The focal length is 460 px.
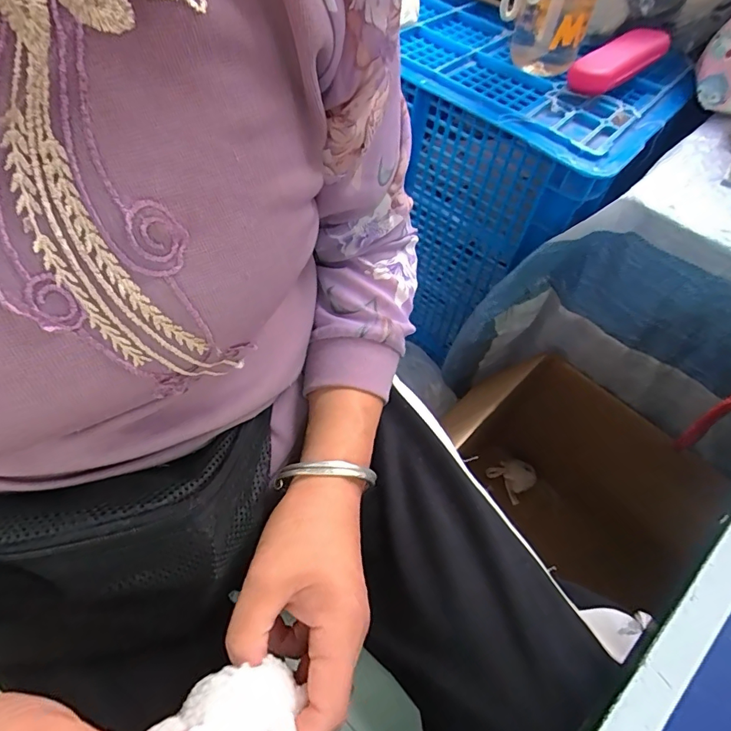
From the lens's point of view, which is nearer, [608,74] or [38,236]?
[38,236]

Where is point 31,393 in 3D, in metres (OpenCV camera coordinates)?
(-0.140, 0.012, 0.192)

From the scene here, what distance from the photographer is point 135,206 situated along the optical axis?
182 mm

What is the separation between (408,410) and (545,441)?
1.372 ft

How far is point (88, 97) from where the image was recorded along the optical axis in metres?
0.157

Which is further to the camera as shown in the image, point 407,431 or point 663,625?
point 407,431

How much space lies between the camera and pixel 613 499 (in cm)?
66.9

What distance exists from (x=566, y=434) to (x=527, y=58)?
1.661 feet

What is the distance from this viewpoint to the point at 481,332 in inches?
23.61

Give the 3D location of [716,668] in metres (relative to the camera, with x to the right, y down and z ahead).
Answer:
(0.166, 0.143, 0.216)

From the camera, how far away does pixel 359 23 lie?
20.5cm

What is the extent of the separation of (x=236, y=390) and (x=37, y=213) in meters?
0.148

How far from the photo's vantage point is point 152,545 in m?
0.245

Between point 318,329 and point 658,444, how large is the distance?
48.7 centimetres

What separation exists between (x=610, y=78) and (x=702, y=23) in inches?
6.06

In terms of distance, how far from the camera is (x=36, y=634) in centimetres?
27.2

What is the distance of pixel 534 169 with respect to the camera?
493mm

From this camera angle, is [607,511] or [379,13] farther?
[607,511]

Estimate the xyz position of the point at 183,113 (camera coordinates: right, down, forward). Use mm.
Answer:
(-71, -97, 177)

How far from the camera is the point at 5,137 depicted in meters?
0.150

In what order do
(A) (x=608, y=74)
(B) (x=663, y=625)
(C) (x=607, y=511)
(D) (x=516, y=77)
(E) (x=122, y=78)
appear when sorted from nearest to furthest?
(E) (x=122, y=78), (B) (x=663, y=625), (A) (x=608, y=74), (D) (x=516, y=77), (C) (x=607, y=511)

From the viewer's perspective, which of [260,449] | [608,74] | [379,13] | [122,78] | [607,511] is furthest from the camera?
[607,511]

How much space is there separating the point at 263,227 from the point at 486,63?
48.6 centimetres
